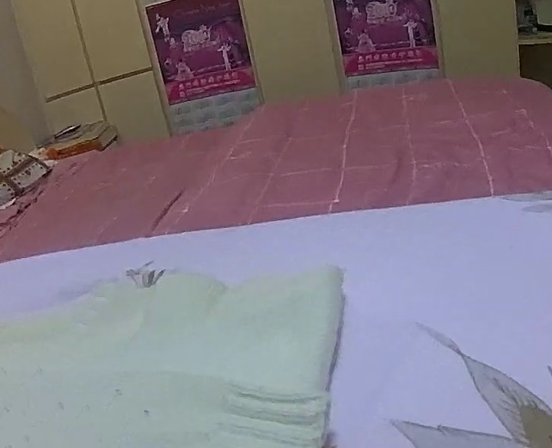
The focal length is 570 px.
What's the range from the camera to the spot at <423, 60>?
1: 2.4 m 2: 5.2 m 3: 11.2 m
1: 2.4 m
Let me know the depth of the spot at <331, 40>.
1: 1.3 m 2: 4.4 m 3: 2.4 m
3: 2.4 m
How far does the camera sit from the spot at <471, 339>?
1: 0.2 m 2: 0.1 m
1: 0.2 m
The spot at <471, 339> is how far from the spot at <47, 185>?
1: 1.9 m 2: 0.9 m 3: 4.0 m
1: 1.9 m
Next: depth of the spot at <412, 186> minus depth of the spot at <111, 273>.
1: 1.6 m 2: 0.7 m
2: 0.7 m
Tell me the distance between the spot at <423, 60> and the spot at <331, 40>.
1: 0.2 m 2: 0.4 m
2: 0.4 m
